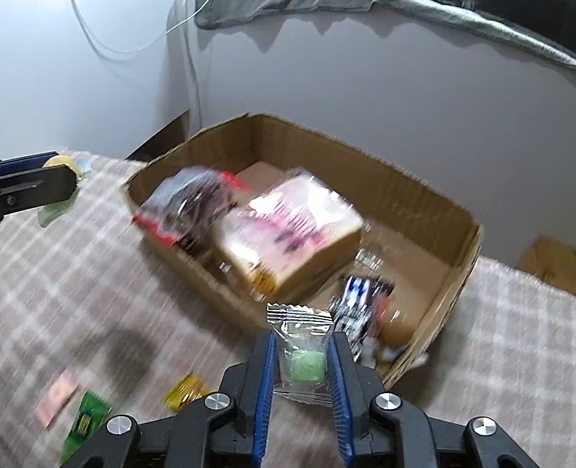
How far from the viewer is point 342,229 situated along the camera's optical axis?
0.797ft

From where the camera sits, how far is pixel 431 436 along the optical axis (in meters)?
0.059

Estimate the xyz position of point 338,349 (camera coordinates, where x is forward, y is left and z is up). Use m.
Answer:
(0.104, -0.017, -0.039)

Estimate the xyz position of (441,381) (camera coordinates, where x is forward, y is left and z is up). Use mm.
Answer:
(191, -108, -103)

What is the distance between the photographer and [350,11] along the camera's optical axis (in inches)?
19.51

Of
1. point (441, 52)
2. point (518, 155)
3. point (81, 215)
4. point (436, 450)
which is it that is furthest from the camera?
point (518, 155)

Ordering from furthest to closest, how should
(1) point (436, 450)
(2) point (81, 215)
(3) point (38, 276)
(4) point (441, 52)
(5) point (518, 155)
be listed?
(5) point (518, 155), (4) point (441, 52), (2) point (81, 215), (3) point (38, 276), (1) point (436, 450)

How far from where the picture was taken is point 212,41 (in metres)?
0.637

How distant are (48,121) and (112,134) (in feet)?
0.554

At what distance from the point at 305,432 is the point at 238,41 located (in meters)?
0.723

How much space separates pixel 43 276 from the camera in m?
0.256

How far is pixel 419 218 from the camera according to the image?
257 mm

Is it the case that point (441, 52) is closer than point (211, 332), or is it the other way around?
point (211, 332)

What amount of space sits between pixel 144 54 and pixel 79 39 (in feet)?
0.592

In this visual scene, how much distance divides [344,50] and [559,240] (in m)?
0.690

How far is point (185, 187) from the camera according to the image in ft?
0.698

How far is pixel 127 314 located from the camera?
23.2cm

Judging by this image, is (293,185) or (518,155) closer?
(293,185)

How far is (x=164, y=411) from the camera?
0.589 feet

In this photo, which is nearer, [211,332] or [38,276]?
[211,332]

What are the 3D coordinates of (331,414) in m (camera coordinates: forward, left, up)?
(0.181, -0.027, -0.115)

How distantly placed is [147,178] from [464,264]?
275 millimetres

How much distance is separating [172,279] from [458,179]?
0.636 metres
